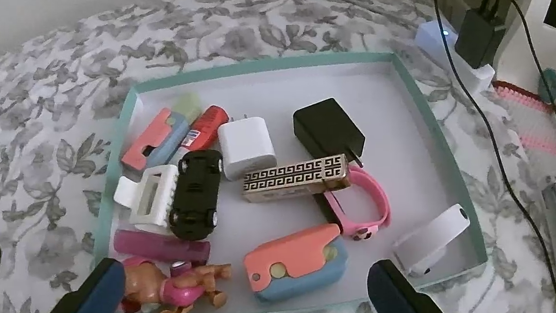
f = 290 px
<question>If a pointer moved straight across the picture from right to left, would it pass the pink watch before the white charger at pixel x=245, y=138?</question>
<answer>yes</answer>
<question>If the white charger were slid straight toward the pink watch, would it move right or left across the image?</question>
<answer>right</answer>
<question>If the photo were read like a map with north at the top, which of the pink watch or the white charger would be further north?</question>
<answer>the white charger</answer>
<question>Turn the image a quarter turn anticlockwise: which of the black toy car or the white charger is then nearer the right-hand edge?</question>
<answer>the black toy car</answer>
